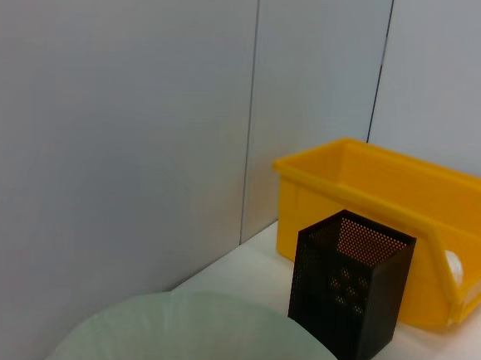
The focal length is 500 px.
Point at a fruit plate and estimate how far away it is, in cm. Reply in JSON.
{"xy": [116, 333], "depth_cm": 40.3}
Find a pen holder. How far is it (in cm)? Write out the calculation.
Pixel: (350, 287)
Opposite edges: (293, 276), (400, 302)
Span in pixels = sqrt((400 - 293)^2 + (302 - 276)^2) = 110 px
Physical span ≈ 9.6 cm
Depth = focal length * physical span / span in pixels = 500 * 9.6 / 110 = 43.6 cm
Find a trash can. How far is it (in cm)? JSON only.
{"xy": [381, 192], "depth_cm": 60.1}
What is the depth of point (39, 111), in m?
0.34
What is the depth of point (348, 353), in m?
0.43
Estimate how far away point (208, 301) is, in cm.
42.8
